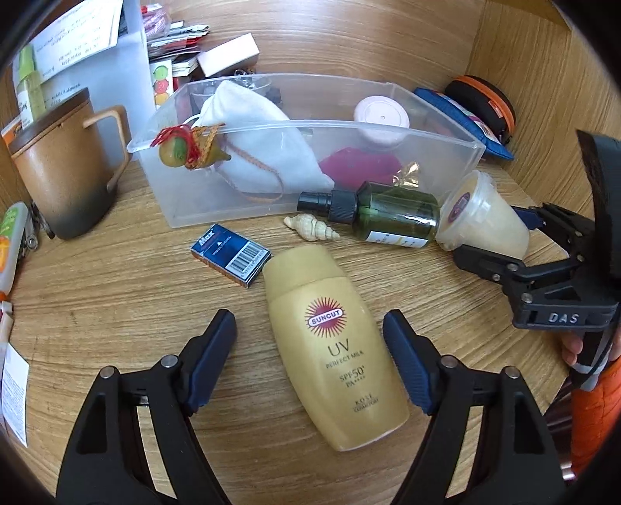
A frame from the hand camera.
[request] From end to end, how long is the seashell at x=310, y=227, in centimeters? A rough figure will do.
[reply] 3 centimeters.
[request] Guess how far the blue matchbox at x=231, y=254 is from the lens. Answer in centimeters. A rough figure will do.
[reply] 14 centimeters.
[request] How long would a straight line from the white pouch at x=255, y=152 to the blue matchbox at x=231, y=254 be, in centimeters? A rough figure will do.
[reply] 6 centimeters.
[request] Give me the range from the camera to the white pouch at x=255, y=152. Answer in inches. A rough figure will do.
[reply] 5 inches.
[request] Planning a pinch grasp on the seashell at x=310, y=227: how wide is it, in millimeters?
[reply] 16 millimeters.
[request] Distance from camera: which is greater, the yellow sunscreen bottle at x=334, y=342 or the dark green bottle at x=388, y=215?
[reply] The dark green bottle.
